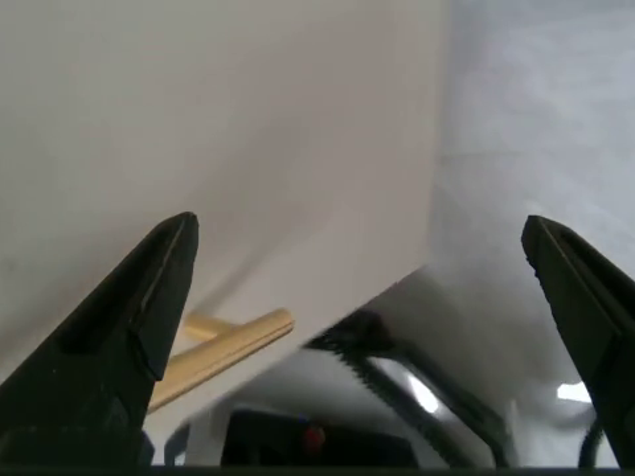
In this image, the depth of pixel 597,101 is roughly 58 cm.
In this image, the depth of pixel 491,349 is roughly 69 cm.
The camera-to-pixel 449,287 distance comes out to 71 cm.
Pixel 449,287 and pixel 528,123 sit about 28 cm from each other.
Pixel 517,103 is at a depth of 62 cm.
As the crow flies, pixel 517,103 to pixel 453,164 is 13 cm.
